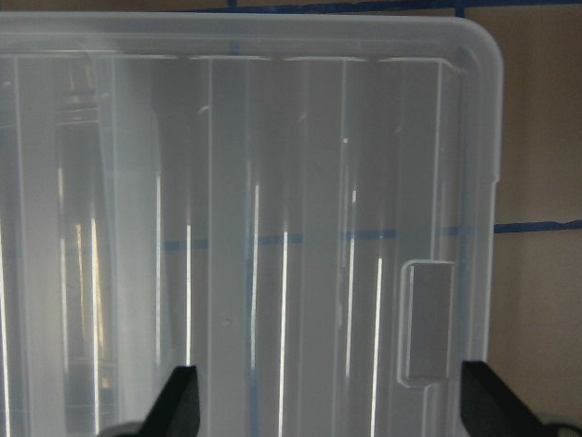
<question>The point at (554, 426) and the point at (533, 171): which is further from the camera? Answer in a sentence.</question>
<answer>Of the point at (554, 426) and the point at (533, 171), the camera is farther from the point at (533, 171).</answer>
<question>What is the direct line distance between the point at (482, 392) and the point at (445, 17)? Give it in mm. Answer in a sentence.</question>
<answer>The point at (482, 392) and the point at (445, 17) sit about 427 mm from each other.</answer>
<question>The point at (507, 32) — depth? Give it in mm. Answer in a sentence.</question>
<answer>The point at (507, 32) has a depth from the camera of 448 mm.</answer>
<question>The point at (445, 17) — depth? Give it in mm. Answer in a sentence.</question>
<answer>In camera coordinates, the point at (445, 17) has a depth of 448 mm.</answer>
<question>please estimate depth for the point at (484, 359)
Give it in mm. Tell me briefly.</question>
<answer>The point at (484, 359) sits 451 mm from the camera.</answer>
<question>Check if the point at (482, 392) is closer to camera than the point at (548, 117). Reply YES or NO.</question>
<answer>YES</answer>
